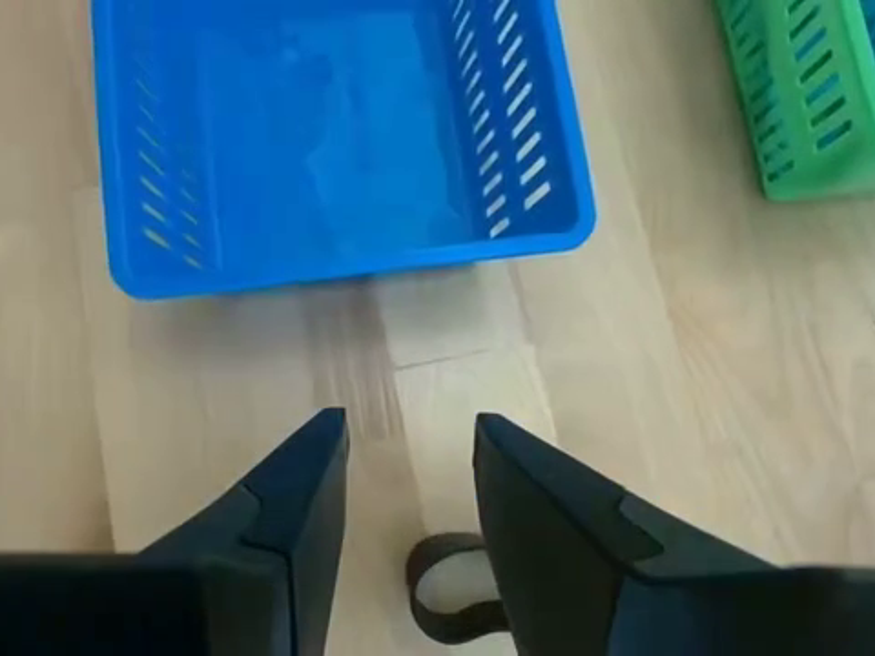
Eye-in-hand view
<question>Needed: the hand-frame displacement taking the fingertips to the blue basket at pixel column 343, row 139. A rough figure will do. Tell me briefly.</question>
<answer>Head 2 cm left, 5 cm up and 11 cm forward.</answer>
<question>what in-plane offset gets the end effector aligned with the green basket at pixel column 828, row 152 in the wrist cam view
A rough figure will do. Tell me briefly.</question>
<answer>12 cm right and 4 cm up, roughly.</answer>
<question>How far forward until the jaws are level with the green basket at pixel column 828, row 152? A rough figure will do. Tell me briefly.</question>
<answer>8 cm along the approach axis.</answer>
